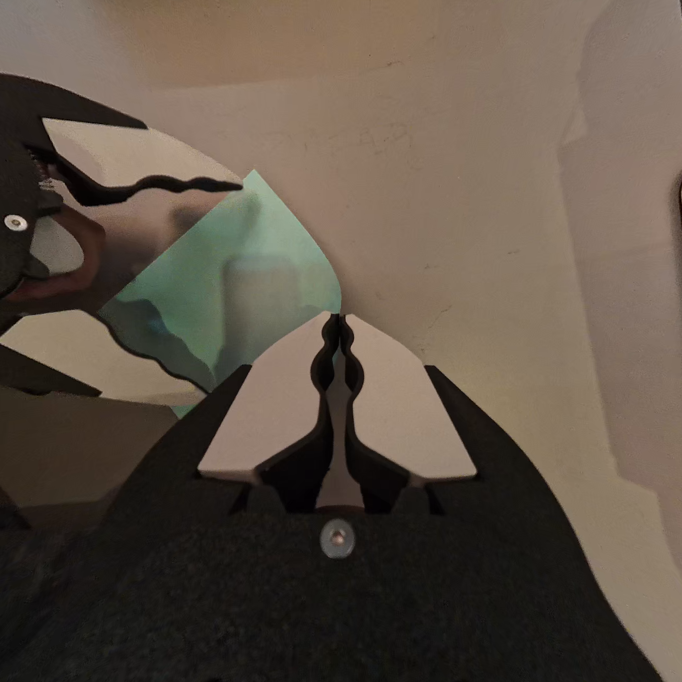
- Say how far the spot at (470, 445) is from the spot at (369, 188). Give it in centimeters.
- about 18.3 centimeters
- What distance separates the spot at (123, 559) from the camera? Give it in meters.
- about 0.049 meters
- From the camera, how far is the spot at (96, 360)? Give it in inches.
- about 5.2 inches
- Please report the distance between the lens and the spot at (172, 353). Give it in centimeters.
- about 20.4 centimeters
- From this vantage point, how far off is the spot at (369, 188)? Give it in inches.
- about 7.8 inches
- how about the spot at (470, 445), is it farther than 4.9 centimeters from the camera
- yes
